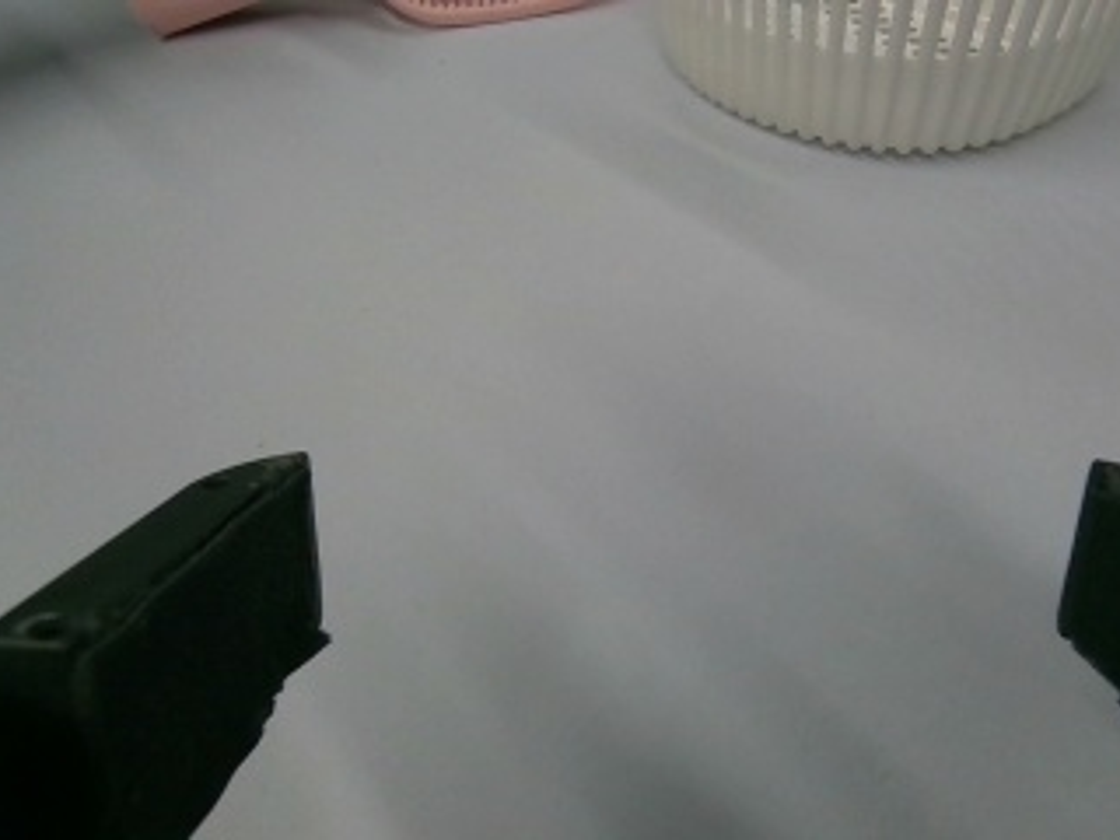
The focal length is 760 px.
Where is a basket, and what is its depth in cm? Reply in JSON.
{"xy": [894, 57], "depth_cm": 20.0}
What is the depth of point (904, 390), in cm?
17.4
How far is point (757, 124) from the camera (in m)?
0.239
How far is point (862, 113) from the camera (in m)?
0.215
